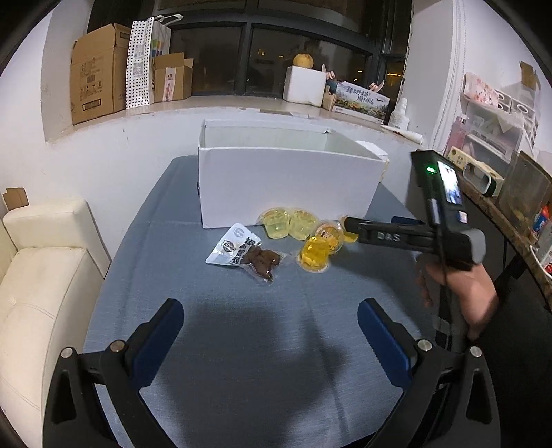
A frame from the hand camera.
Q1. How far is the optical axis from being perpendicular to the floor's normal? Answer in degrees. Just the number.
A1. 37

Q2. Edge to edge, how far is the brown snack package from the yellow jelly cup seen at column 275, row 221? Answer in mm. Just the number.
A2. 36

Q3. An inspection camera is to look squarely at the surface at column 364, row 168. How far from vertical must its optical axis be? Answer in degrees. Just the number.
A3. 90

